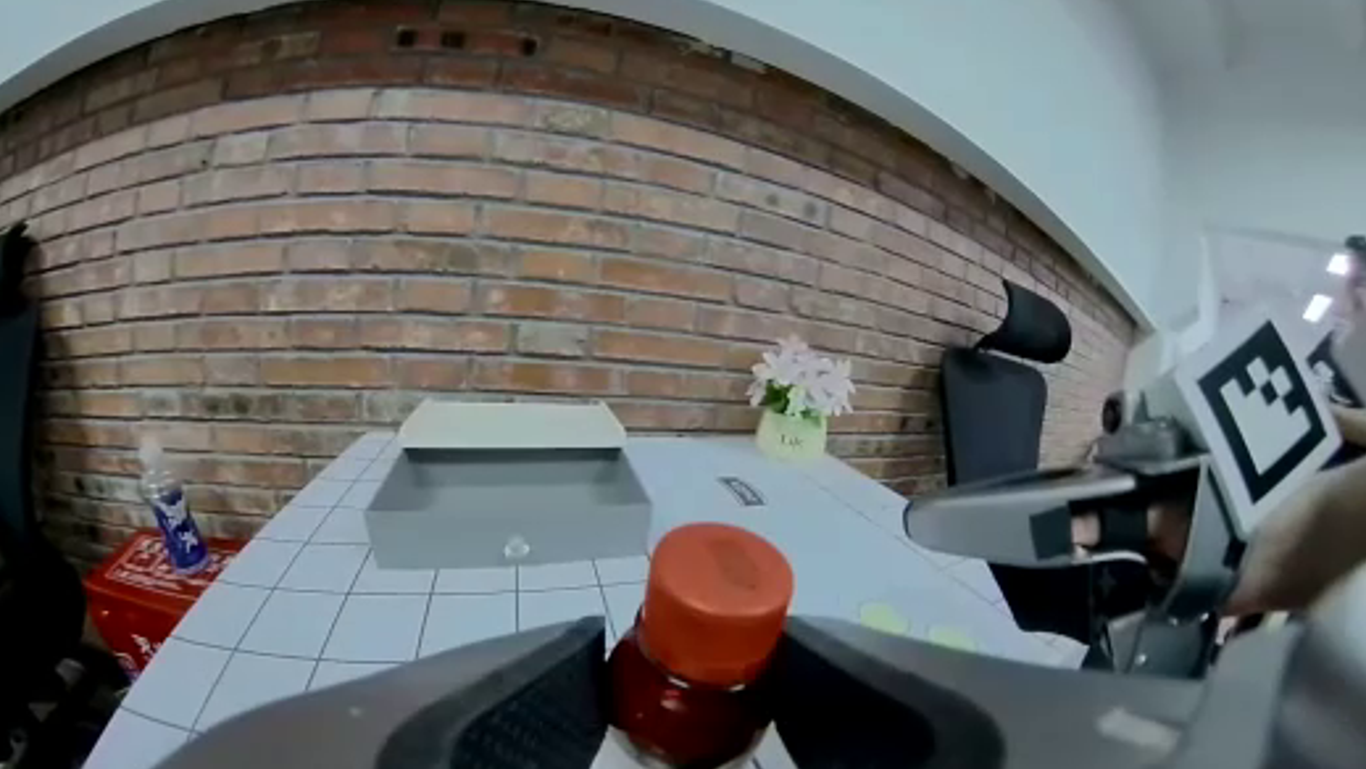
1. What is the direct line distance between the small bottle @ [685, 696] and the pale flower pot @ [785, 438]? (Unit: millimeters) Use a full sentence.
In the real scene, the small bottle @ [685, 696] and the pale flower pot @ [785, 438] are separated by 615 mm, point to point.
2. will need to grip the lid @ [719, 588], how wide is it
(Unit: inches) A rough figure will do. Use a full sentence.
Measured across, the lid @ [719, 588] comes to 1 in.
